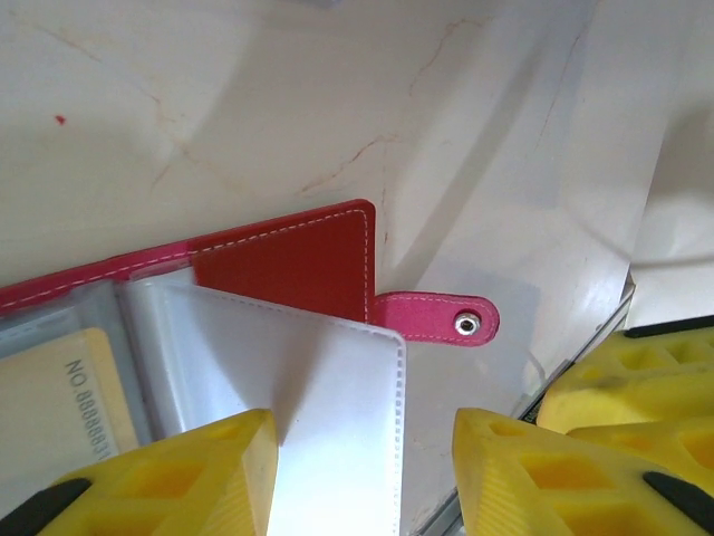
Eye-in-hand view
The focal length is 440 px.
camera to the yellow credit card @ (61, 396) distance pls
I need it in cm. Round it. 8 cm
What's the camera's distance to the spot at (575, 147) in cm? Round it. 27 cm
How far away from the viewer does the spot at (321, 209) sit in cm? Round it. 13 cm
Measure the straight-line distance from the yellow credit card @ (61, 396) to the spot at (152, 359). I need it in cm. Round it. 2 cm
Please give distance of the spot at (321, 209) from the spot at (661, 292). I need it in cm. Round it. 59 cm
